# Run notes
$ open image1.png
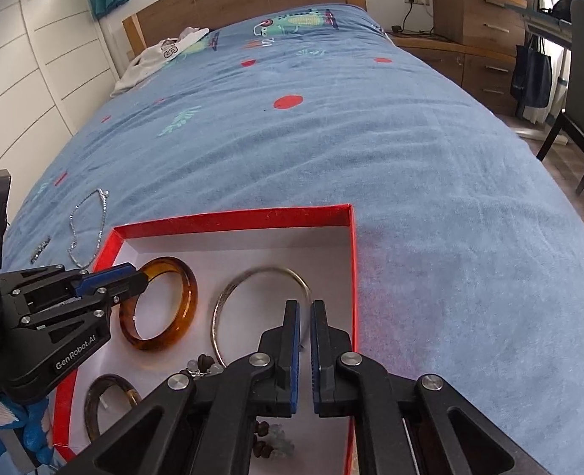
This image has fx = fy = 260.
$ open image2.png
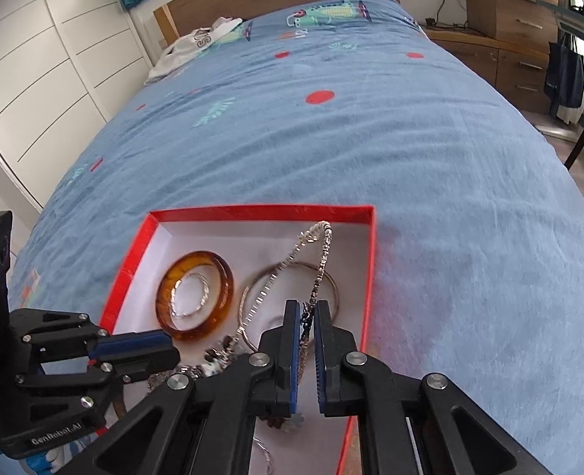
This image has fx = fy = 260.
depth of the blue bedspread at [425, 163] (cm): 20.5
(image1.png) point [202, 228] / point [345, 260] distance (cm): 9.8
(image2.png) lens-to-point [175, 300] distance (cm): 20.2
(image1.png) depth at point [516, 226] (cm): 14.3
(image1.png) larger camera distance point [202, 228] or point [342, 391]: point [202, 228]
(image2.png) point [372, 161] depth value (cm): 22.5
